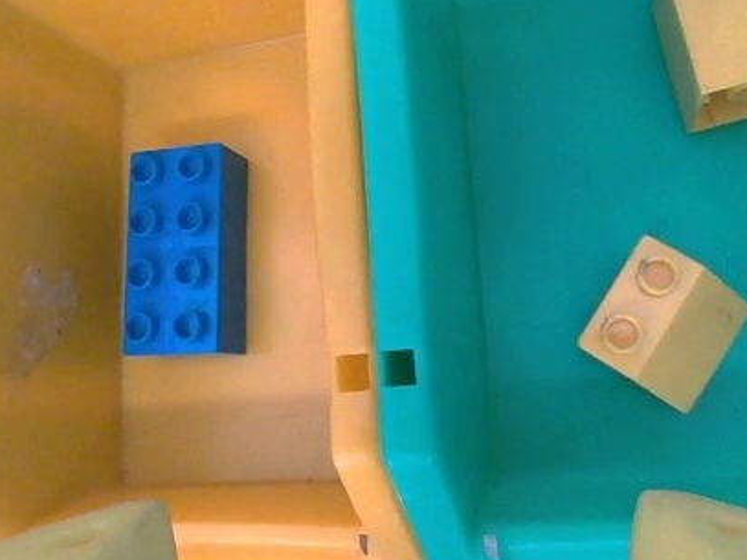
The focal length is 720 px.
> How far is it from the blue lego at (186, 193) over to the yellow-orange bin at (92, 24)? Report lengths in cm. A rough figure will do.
The distance is about 6 cm.
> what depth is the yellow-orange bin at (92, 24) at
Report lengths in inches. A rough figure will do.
About 9 in.
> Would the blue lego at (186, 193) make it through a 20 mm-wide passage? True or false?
false
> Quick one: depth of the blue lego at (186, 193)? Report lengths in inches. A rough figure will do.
9 in.
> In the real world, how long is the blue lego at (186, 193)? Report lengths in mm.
62 mm, roughly.
